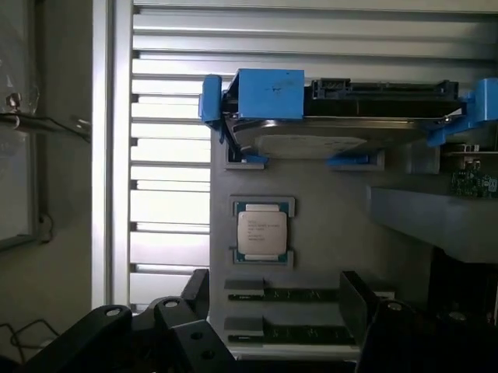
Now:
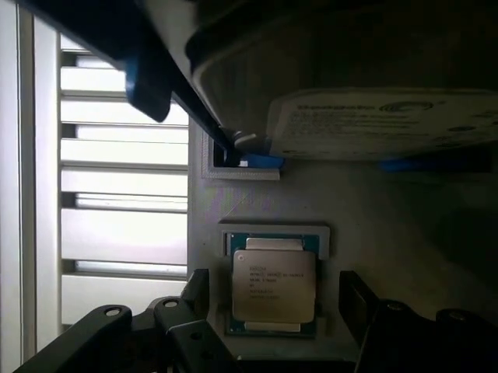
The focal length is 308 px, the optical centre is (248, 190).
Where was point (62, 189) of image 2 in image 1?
[131, 178]
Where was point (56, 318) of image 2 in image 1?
[126, 260]
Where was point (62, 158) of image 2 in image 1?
[132, 159]
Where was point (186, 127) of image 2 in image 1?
[209, 139]
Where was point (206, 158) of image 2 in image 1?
[224, 157]
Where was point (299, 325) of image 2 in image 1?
[277, 256]
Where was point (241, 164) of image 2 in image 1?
[242, 161]
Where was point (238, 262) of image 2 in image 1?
[241, 218]
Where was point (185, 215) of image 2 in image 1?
[208, 193]
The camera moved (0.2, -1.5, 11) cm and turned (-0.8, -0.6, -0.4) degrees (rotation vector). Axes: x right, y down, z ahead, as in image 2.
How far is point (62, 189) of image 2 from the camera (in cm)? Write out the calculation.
In image 1: (131, 178)
Lens distortion: small
With the camera's turn undone = (131, 178) rotated by (0.8, 0.6, 0.4) degrees = (135, 173)
Shift in x = 135 - 62 = 73 px
Pixels from centre = 135 - 248 = -113 px
Depth = (focal length · move right - pixels from centre · move ahead) / shift = (308 · 0.2 - (-113) · 11) / 73 = (61.6 - (-1243)) / 73 = 1304.6 / 73 = 17.9 cm
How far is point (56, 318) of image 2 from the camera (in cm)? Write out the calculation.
In image 1: (126, 260)
Lens distortion: small
With the camera's turn undone = (126, 260) rotated by (0.8, 0.6, 0.4) degrees = (130, 254)
Shift in x = 130 - 56 = 74 px
Pixels from centre = 130 - 248 = -118 px
Depth = (focal length · move right - pixels from centre · move ahead) / shift = (308 · 0.2 - (-118) · 11) / 74 = (61.6 - (-1298)) / 74 = 1359.6 / 74 = 18.4 cm
